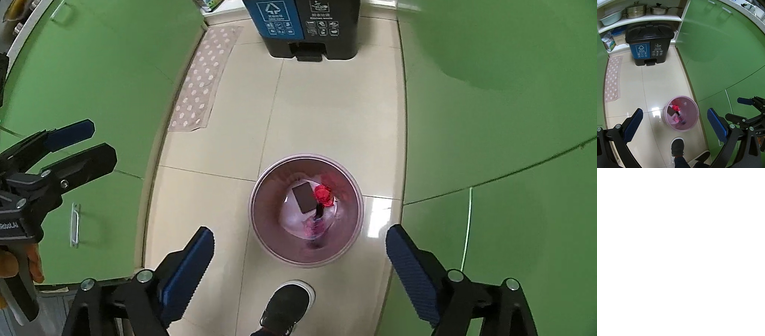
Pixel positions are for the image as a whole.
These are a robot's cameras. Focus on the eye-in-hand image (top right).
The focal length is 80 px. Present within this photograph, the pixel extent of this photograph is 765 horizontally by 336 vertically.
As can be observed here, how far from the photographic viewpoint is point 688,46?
2.292 feet

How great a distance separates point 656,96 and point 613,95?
0.459 metres

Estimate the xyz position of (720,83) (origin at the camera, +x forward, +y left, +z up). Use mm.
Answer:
(437, -237, 6)

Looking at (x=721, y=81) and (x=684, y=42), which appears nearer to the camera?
(x=721, y=81)

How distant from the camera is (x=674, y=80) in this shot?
811 mm

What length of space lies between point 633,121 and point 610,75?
910 millimetres

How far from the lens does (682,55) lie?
860 millimetres

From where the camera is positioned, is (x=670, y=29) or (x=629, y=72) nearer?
(x=670, y=29)

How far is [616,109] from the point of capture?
522mm

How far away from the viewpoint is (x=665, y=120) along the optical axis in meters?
0.374

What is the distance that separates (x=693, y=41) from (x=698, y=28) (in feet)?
0.415

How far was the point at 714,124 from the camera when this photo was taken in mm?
84

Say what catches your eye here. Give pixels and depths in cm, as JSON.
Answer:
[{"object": "black two-compartment pedal bin", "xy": [649, 43], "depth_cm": 54.3}, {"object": "small pink wastebasket", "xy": [691, 110], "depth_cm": 52.1}, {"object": "pink dotted mat", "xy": [613, 78], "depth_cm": 61.4}]

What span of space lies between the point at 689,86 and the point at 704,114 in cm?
32.8

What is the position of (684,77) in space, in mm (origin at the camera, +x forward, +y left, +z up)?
(856, -34, 66)

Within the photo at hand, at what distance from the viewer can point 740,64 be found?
29.0 cm

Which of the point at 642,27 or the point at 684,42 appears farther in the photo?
the point at 684,42

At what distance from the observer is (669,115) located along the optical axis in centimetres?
58.3
